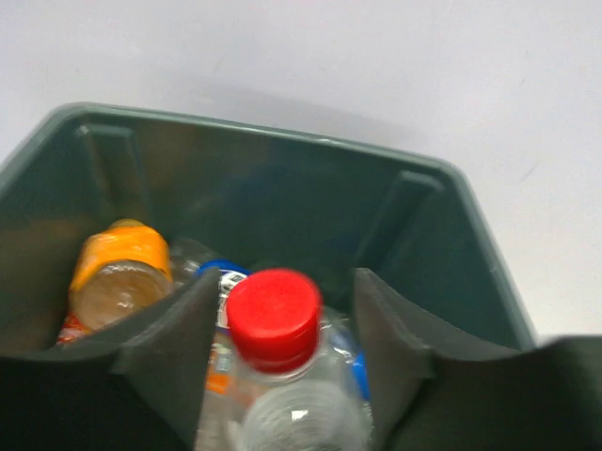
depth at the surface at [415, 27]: 28.1 centimetres.
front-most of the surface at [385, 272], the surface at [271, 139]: The surface at [271, 139].
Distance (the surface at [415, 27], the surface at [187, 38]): 18.5 centimetres.
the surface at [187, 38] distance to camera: 30.7 centimetres.
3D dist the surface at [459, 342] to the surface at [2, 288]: 24.8 centimetres.
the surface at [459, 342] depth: 7.5 centimetres.
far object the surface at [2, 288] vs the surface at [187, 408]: The surface at [2, 288].
